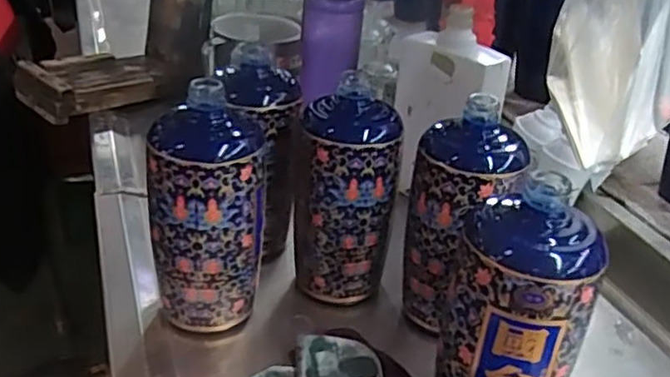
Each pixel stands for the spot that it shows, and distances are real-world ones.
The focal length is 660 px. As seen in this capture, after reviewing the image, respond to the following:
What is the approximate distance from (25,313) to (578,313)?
151.1cm

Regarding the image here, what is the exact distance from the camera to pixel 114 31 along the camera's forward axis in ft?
3.795

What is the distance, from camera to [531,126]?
69.6 cm

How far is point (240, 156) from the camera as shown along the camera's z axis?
453mm

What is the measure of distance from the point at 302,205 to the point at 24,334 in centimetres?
125.3

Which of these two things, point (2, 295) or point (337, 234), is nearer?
point (337, 234)

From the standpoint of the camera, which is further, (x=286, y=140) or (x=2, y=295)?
(x=2, y=295)

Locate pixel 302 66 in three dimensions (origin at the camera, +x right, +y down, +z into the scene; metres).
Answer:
(-0.043, -0.162, 0.882)

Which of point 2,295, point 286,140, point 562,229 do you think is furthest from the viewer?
point 2,295

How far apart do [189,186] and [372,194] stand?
0.140 metres

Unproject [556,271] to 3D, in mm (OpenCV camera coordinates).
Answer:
(123, 46, 365)

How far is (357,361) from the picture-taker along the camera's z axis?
1.534ft

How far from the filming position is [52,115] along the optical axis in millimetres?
805

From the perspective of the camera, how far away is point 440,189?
1.552 feet

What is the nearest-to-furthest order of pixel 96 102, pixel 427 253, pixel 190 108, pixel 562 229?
pixel 562 229, pixel 190 108, pixel 427 253, pixel 96 102

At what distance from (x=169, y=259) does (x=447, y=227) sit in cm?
20.3

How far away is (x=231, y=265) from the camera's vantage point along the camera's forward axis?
1.591ft

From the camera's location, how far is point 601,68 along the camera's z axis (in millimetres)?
471

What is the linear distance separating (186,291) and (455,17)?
1.190ft

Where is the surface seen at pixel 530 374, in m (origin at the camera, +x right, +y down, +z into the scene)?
(0.114, 0.108, 0.382)

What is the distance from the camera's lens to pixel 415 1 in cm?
130.5

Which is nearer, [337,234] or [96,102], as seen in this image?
[337,234]

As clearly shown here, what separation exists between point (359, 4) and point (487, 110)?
1.224 ft
